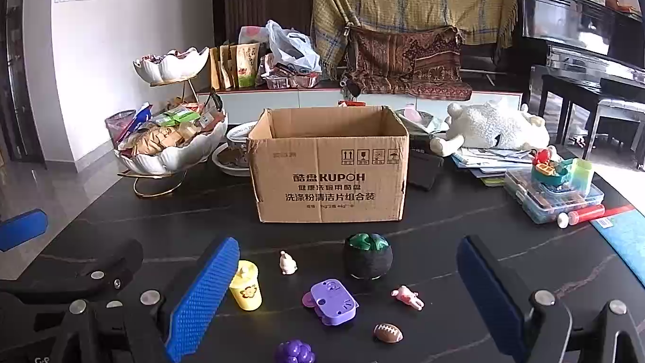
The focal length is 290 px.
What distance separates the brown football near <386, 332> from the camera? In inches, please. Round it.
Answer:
~10 in
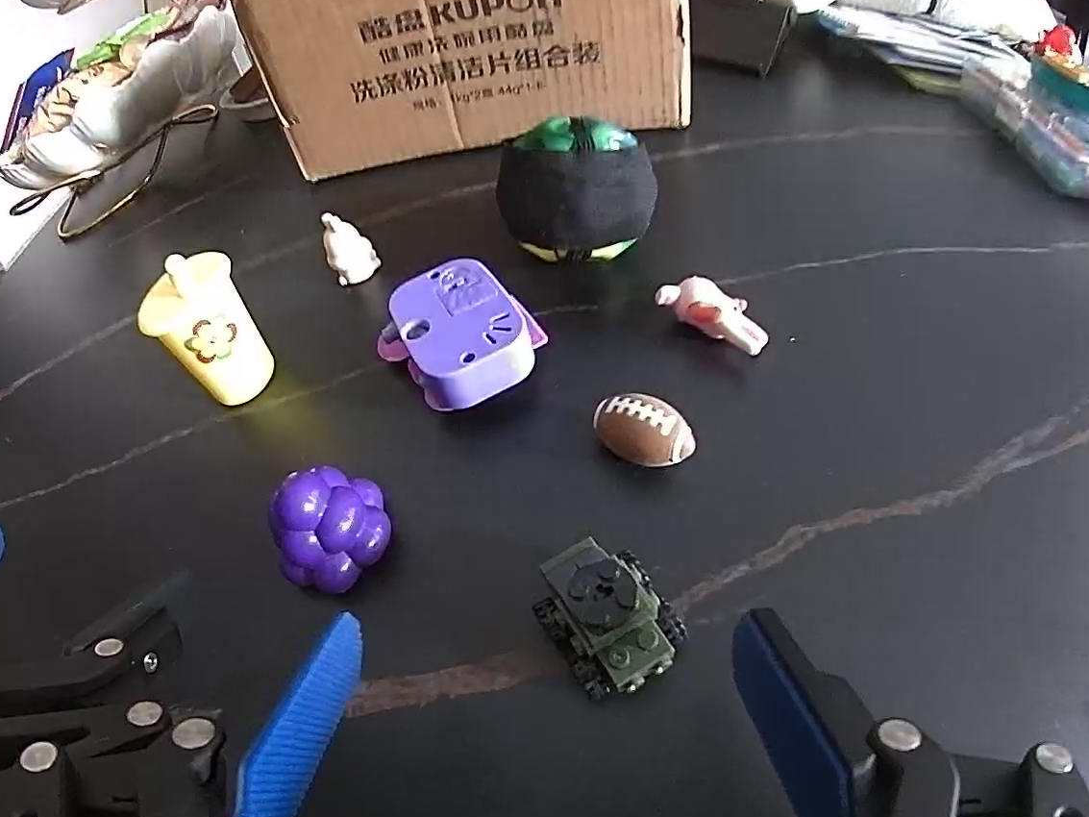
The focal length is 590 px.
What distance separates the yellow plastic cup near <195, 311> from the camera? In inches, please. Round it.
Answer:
~7 in
